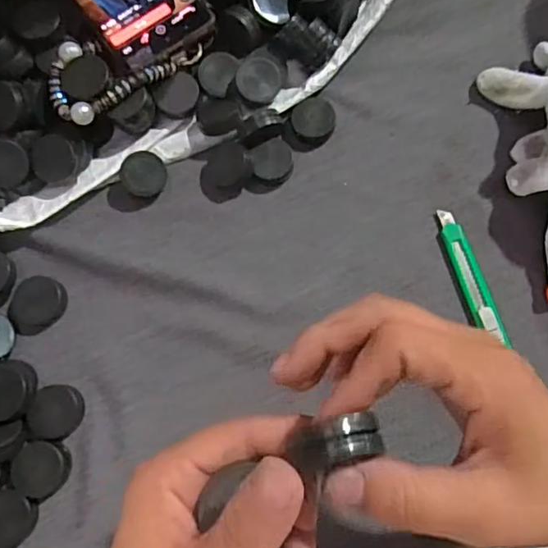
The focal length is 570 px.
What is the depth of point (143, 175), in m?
0.40
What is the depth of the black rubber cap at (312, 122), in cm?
42.2
